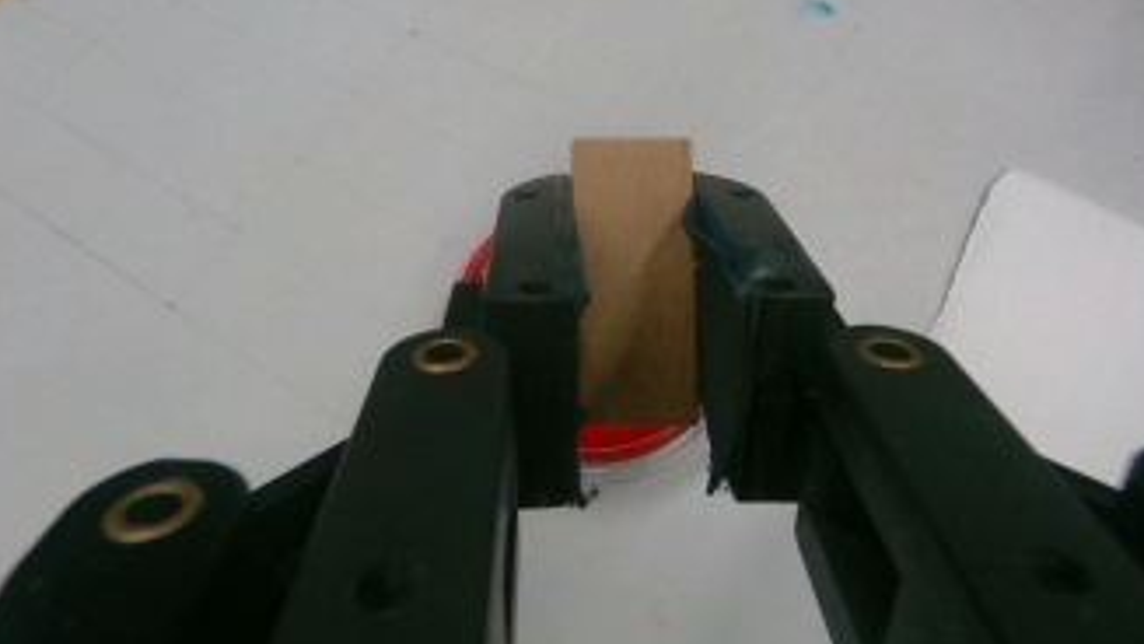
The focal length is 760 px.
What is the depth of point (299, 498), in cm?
7.0
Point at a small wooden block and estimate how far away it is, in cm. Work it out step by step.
Position in the image: (631, 173)
Endpoints: (630, 140), (638, 420)
Size in the image = sqrt((638 - 630)^2 + (420 - 140)^2) = 280 px
Actual size: about 3.7 cm
Distance from the camera = focal length * actual size / size in the image = 760 * 3.7 / 280 = 10.0 cm
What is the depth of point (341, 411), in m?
0.209
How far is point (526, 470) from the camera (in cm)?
8.5
